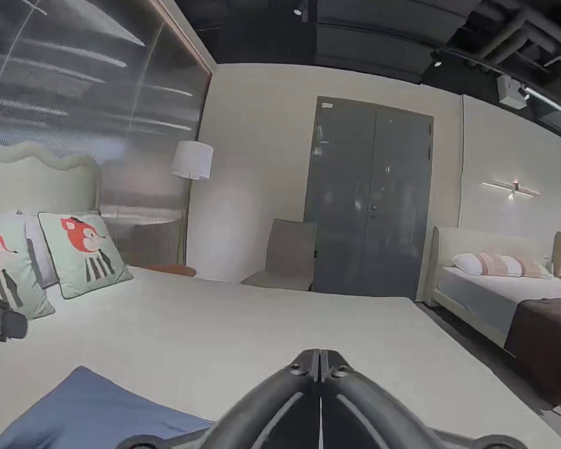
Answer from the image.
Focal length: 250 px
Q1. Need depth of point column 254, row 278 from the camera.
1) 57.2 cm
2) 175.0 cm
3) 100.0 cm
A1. 2) 175.0 cm

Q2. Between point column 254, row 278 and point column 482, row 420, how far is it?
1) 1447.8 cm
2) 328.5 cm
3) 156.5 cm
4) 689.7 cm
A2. 3) 156.5 cm

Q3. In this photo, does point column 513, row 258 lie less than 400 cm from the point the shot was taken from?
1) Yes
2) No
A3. 1) Yes

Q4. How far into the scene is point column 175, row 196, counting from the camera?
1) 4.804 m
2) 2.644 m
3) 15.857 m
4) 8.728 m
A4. 2) 2.644 m

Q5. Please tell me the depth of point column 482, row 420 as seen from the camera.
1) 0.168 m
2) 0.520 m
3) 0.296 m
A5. 3) 0.296 m

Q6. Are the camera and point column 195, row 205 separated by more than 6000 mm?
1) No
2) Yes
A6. 1) No

